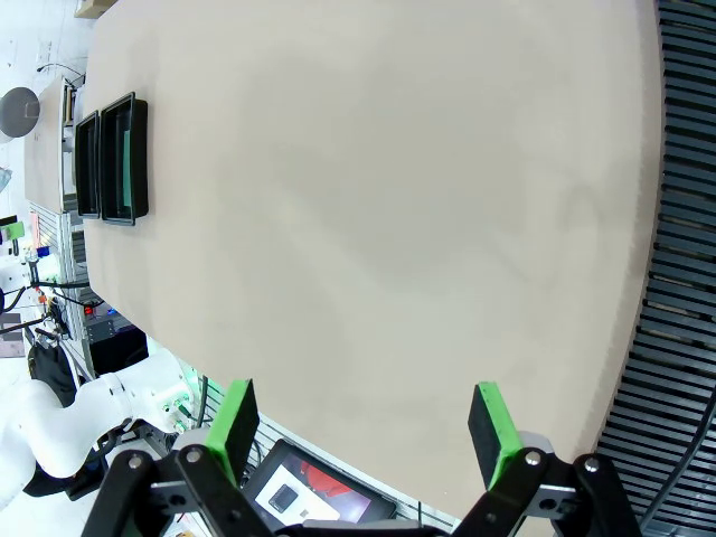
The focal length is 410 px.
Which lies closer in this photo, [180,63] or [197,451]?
[197,451]

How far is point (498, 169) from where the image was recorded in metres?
0.237

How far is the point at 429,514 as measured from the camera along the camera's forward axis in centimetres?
50.2

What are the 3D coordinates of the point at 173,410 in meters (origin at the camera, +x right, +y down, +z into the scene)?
(-0.406, 0.289, 0.791)

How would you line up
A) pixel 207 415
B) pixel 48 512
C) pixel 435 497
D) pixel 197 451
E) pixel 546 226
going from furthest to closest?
pixel 48 512 → pixel 207 415 → pixel 435 497 → pixel 546 226 → pixel 197 451

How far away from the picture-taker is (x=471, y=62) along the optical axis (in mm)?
229

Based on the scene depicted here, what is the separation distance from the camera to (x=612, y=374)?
8.50 inches

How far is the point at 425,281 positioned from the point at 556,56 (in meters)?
0.179

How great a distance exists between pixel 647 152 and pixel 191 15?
0.491m

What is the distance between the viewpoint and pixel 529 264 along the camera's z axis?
0.238 meters

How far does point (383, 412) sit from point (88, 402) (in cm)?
66.0

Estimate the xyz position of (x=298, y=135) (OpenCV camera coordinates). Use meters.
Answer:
(-0.051, -0.123, 0.326)

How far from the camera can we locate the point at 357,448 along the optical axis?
0.363 metres

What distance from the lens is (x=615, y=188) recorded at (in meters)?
0.196

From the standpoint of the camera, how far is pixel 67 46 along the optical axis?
2.167 m

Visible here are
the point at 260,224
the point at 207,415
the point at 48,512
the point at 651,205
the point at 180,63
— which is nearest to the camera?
the point at 651,205

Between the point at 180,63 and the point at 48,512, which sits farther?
the point at 48,512

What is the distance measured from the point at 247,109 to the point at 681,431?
441 mm

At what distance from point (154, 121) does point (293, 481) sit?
0.586 m

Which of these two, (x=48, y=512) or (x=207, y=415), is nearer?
(x=207, y=415)

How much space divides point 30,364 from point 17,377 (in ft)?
3.818

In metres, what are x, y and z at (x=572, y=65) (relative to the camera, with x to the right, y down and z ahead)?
(0.129, -0.129, 0.192)

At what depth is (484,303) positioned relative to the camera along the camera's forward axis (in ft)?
0.859
